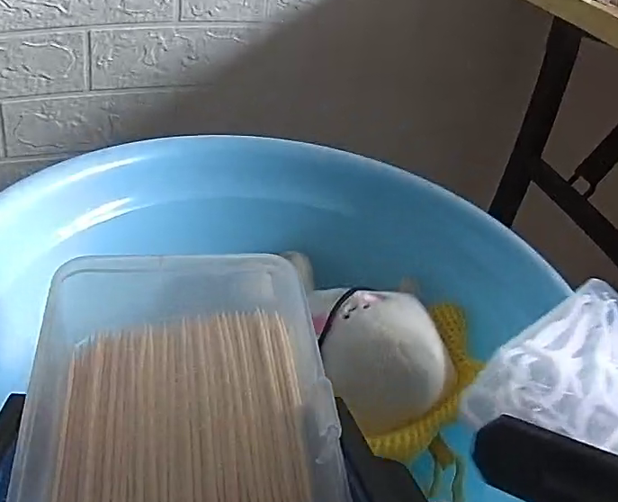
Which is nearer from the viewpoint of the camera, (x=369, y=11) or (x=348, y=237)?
(x=348, y=237)

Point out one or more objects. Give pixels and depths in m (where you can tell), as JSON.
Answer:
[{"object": "clear box", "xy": [183, 455]}, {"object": "blue basin", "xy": [78, 239], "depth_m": 0.215}]

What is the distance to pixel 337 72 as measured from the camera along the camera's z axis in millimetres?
637

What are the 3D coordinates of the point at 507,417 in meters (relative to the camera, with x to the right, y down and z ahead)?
(0.048, 0.037, 0.119)

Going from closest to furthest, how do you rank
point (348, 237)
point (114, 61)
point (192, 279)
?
point (192, 279) < point (348, 237) < point (114, 61)

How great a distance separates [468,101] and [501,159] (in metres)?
0.134

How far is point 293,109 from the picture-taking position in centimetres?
64.6

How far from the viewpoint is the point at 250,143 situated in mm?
263

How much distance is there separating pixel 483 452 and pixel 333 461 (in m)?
0.043

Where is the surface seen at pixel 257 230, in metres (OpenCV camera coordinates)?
(-0.025, -0.010, 0.269)

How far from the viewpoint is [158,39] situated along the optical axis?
0.533m

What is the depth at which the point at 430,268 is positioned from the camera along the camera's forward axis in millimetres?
257

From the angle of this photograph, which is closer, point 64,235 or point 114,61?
point 64,235

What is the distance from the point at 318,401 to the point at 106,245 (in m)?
0.155

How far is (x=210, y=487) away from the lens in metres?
0.086

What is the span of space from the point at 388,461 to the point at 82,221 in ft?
0.565

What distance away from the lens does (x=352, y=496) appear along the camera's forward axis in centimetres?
9.0

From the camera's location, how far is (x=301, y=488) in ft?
0.294
